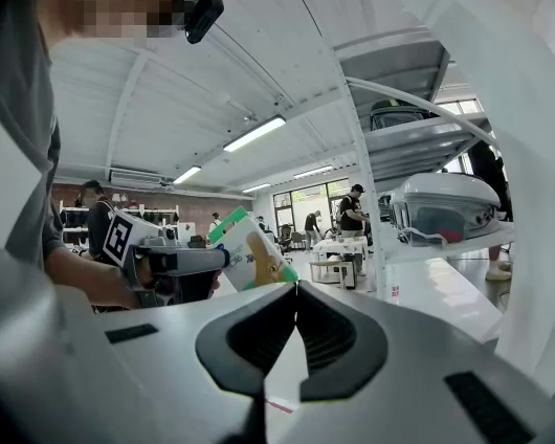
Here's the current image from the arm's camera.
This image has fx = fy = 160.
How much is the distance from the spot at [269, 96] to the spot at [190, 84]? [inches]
About 41.6 in.
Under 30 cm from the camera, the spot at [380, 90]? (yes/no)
no
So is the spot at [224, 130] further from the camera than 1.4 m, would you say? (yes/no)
yes
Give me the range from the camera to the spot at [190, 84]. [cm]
Its depth is about 141.7 cm.
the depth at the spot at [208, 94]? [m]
Maybe 1.657 m.
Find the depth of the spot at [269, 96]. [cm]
Somewhere near 182.6 cm.
